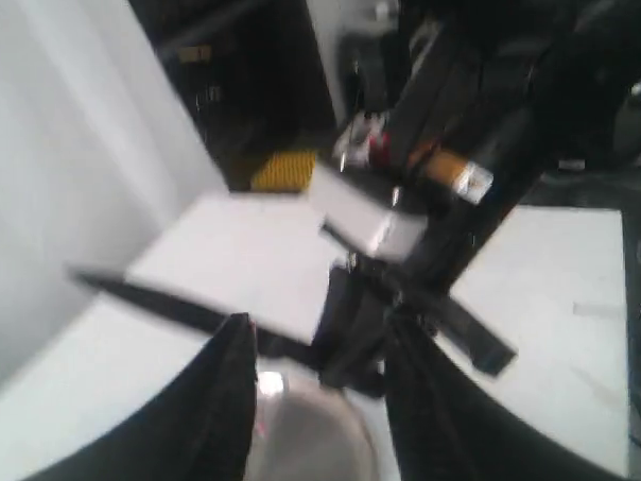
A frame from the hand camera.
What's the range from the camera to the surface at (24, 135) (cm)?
73.7 cm
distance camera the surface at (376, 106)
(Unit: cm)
276.6 cm
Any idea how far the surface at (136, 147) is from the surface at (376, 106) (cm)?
201.9 cm
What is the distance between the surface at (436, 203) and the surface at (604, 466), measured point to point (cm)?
33.9 cm
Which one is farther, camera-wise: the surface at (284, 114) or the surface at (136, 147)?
The surface at (284, 114)
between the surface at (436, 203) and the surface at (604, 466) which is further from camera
The surface at (604, 466)
